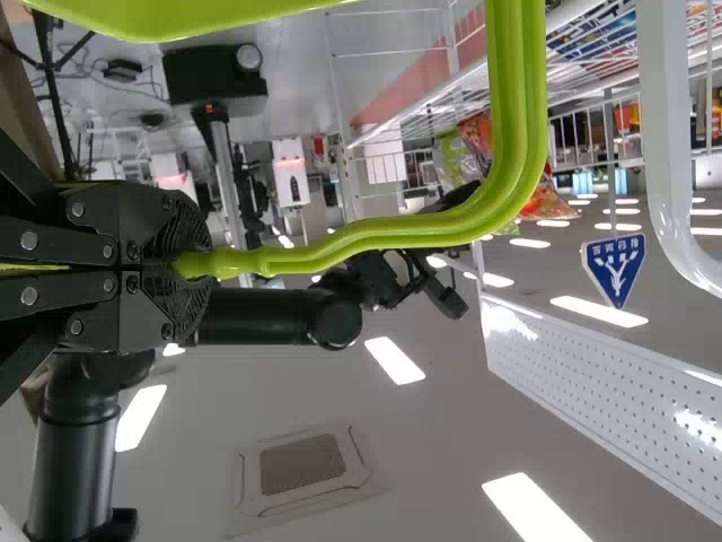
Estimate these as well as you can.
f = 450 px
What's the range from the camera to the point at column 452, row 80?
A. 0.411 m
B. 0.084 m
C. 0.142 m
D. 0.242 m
A
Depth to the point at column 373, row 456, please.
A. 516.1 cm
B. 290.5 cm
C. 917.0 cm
B
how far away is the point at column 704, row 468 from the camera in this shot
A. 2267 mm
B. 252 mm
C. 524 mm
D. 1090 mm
C
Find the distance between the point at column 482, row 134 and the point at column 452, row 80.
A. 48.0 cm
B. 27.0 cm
B
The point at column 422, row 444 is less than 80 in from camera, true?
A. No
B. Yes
A
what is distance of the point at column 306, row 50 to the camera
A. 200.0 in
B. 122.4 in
B
